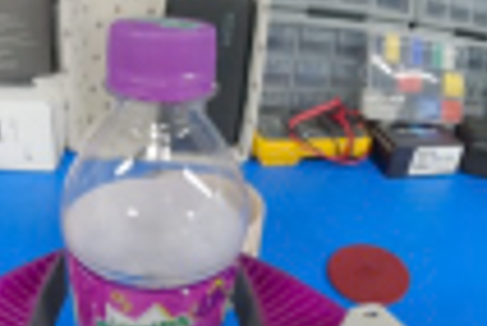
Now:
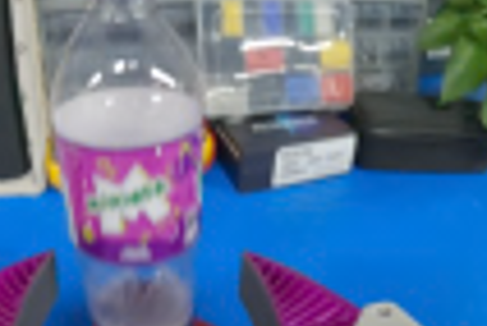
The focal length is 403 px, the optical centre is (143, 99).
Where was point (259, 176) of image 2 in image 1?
[401, 166]
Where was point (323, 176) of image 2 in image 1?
[440, 173]
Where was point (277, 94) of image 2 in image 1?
[413, 108]
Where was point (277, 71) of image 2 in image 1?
[415, 92]
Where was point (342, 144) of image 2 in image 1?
[454, 151]
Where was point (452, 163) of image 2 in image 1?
out of view
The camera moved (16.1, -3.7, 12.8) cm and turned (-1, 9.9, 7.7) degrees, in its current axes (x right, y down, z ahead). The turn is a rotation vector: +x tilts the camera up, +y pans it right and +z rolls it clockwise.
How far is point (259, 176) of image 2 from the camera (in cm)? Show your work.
Match in image 1: (401, 166)
Lens distortion: too large to triangulate
Estimated depth: about 38.9 cm
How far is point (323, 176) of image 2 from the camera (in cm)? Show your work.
Match in image 1: (440, 173)
Lens distortion: too large to triangulate
Estimated depth: about 40.5 cm
